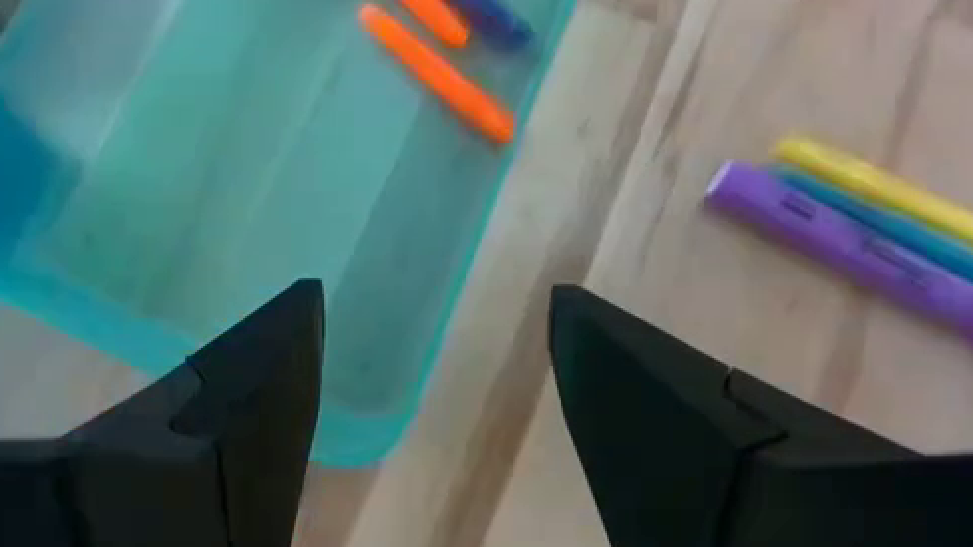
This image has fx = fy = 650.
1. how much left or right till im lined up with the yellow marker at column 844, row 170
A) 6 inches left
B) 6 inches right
B
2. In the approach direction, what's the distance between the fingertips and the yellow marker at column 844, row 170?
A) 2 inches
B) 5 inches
B
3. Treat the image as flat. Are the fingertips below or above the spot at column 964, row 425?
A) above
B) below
A
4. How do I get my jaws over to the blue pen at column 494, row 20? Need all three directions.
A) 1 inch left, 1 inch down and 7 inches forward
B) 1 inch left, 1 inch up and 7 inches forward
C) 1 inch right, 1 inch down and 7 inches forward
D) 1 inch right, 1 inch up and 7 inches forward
D
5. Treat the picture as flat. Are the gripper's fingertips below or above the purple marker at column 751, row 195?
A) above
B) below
B
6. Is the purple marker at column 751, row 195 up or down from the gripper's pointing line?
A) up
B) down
B
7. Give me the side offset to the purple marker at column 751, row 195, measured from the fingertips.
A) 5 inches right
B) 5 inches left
A
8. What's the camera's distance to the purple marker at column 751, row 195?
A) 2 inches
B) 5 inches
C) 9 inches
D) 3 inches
C
